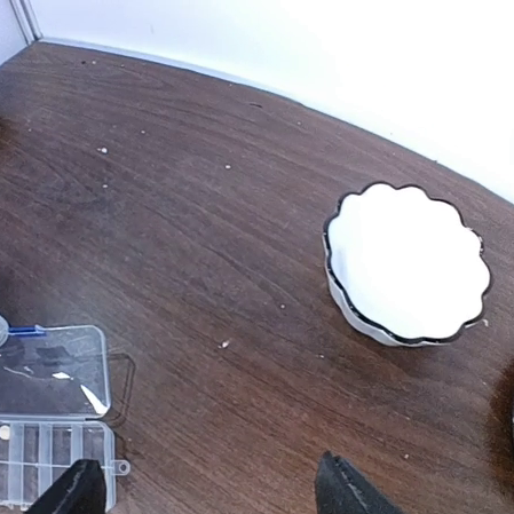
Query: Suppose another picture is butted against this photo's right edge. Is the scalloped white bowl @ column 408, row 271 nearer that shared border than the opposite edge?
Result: yes
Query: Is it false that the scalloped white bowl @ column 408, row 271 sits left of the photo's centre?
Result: yes
